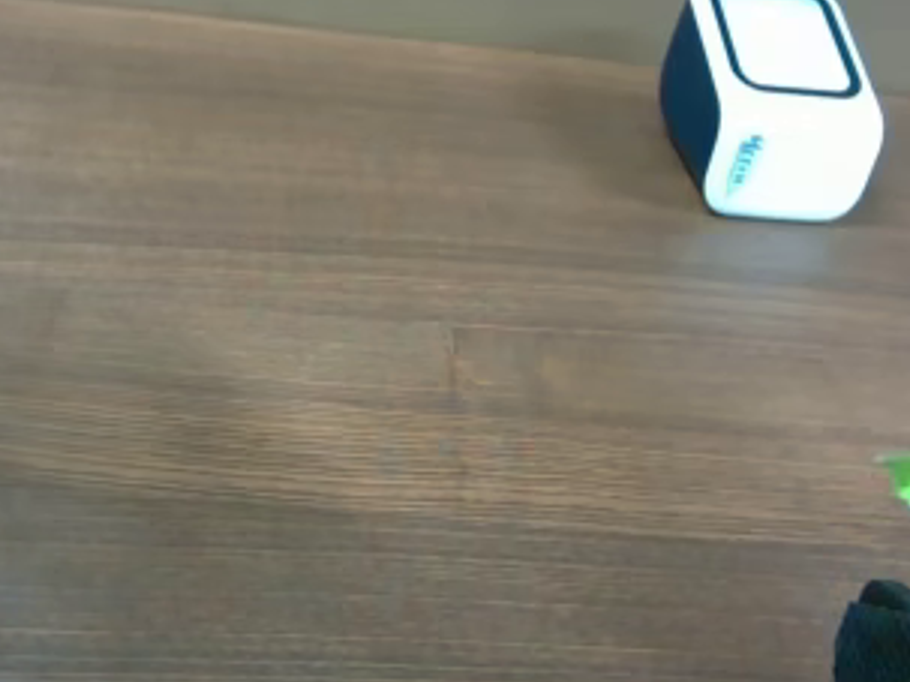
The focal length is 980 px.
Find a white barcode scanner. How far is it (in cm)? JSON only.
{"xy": [773, 115], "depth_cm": 48.0}
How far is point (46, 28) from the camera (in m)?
0.58
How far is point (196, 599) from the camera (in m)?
0.30
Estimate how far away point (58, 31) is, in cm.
57.8
